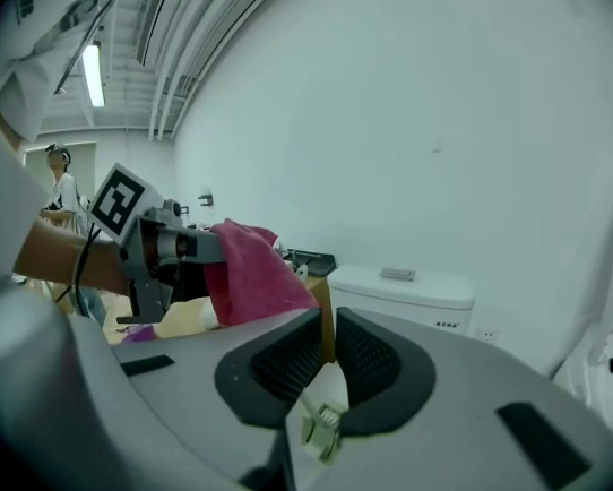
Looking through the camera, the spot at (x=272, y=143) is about 32.1 inches away.
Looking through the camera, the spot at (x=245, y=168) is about 40.4 inches away.
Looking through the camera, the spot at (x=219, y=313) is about 7.6 inches away.
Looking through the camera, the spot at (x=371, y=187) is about 21.1 inches away.
